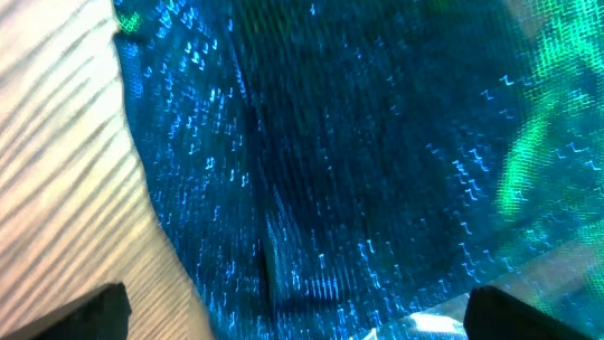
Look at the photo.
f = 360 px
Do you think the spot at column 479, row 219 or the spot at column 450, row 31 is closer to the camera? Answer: That's the spot at column 450, row 31.
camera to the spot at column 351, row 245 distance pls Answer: It's about 171 mm away.
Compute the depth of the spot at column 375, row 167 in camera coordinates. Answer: It's roughly 158 mm from the lens.
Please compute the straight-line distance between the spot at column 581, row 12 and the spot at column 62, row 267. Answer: About 237 mm.
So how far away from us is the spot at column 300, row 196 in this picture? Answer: 157 mm or so.
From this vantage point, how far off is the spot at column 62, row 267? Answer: About 151 mm from the camera.
